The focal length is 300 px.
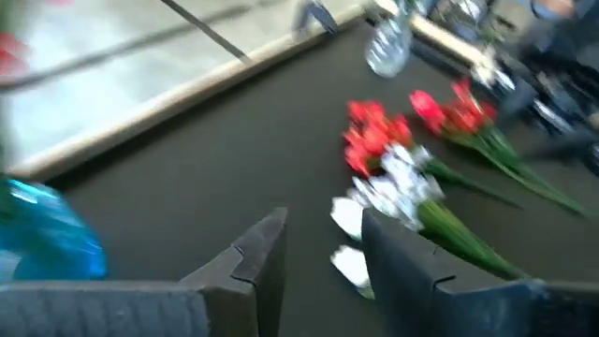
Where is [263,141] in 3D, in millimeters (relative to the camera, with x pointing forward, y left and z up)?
(437, 55, 42)

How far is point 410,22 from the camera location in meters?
0.543

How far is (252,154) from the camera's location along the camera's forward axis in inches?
16.47

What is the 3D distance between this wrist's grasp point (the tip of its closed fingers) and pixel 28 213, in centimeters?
23.8

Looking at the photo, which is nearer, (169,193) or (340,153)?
(169,193)

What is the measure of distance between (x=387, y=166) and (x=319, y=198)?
108 mm

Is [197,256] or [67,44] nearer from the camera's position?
[197,256]

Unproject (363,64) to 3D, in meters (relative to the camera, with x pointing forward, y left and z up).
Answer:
(0.615, -0.126, 0.218)

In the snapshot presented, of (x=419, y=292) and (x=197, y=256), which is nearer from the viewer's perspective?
(x=419, y=292)

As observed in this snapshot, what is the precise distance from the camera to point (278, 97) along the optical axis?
500 mm

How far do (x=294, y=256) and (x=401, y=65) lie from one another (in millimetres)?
493

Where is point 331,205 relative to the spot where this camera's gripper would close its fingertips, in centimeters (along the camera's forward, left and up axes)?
(28.7, -2.9, -2.5)

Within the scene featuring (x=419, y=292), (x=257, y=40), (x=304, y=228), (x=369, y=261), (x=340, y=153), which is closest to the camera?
(x=419, y=292)

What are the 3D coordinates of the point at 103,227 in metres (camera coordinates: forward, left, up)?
(0.317, 0.209, -0.060)

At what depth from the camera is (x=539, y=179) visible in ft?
1.700

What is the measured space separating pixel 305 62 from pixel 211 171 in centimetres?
30.6

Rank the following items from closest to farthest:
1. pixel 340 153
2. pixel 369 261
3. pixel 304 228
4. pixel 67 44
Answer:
pixel 369 261, pixel 304 228, pixel 340 153, pixel 67 44

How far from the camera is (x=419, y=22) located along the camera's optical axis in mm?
763

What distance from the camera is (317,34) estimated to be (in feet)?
2.049

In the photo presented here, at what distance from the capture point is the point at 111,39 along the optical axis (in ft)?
5.883

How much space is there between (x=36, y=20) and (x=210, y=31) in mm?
964

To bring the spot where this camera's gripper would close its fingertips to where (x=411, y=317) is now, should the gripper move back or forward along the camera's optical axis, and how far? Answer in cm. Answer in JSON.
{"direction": "back", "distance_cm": 3.8}

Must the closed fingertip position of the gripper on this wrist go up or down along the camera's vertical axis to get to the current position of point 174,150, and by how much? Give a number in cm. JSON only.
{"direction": "up", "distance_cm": 4.7}

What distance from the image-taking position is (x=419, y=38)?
0.710 m

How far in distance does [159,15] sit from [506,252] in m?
2.353

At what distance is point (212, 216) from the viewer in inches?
13.87

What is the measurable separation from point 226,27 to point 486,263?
7.249 feet
